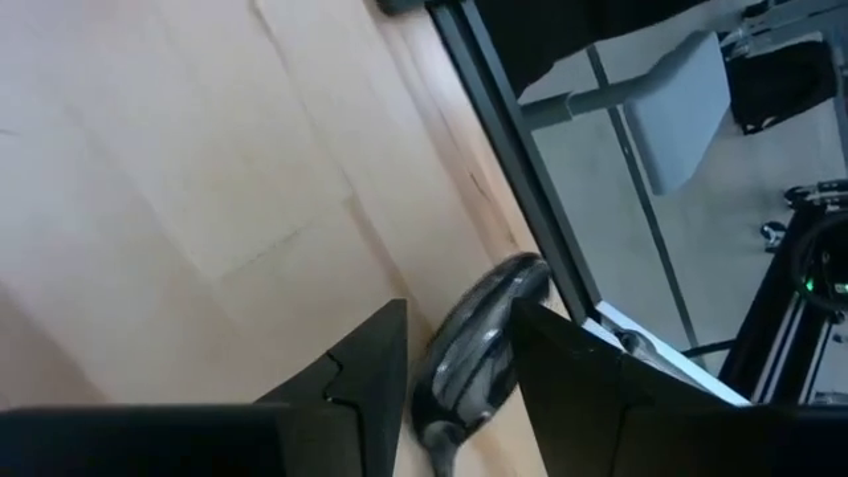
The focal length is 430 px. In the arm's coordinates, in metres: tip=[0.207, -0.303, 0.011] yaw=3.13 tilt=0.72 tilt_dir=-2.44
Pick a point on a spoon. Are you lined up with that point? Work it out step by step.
Spoon: pixel (480, 347)
Going straight down, the gripper lands at: (443, 315)
Error right in the picture ≈ 0.008 m
Error up in the picture ≈ -0.009 m
Picture right, in the arm's axes = (cos(yaw), sin(yaw)) = (cos(3.13), sin(3.13)) = (-1.000, 0.012)
Picture up, in the arm's axes = (-sin(yaw), cos(yaw)) = (-0.012, -1.000)
Move = error right × picture right + error up × picture up = 0.008 × (-1.000, 0.012) + (-0.009) × (-0.012, -1.000) = (-0.008, 0.009) m
Target = tip + move = (0.207, -0.303) + (-0.008, 0.009) = (0.199, -0.294) m
Distance to move = √((-0.008)² + 0.009²) = 0.012 m
Lined up (within 0.02 m)? 0.012 < 0.02, so yes
